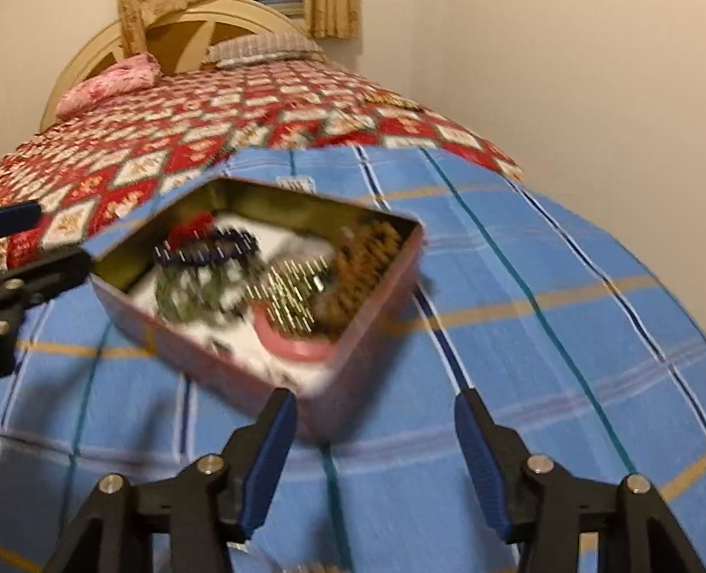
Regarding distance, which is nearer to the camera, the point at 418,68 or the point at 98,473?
the point at 98,473

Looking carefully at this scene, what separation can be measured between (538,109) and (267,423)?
1.561 m

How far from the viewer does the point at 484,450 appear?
80mm

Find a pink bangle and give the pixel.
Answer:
(290,348)

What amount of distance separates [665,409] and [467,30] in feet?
6.395

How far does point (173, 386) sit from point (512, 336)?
209 millimetres

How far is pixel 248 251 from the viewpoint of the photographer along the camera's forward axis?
0.815 ft

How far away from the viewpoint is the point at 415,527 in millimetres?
126

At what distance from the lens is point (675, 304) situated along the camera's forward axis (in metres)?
0.208

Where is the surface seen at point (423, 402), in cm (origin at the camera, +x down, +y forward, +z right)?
(6.1, 17.5, 3.7)

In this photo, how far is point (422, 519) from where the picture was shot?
12.8 centimetres

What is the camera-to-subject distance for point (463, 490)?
137 mm

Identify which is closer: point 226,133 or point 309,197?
point 309,197

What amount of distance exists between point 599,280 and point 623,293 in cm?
2.4

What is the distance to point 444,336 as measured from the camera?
20.8cm

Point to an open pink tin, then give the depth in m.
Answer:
[208,357], 0.149 m

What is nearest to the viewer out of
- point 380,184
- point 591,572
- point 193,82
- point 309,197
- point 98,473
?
point 591,572

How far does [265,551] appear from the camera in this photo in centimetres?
11.8

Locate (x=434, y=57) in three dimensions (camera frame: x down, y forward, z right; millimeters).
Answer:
(-1404, 1786, 472)
